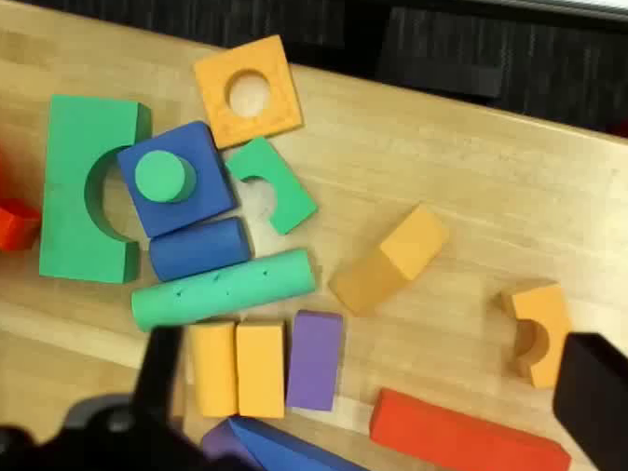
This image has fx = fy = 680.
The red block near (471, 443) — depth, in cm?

42.9

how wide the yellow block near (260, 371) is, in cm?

3.2

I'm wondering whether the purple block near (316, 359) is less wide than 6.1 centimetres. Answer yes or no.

Yes.

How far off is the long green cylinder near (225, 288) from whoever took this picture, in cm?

44.1

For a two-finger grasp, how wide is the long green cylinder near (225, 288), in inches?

1.2

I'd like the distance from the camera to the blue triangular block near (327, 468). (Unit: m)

0.446

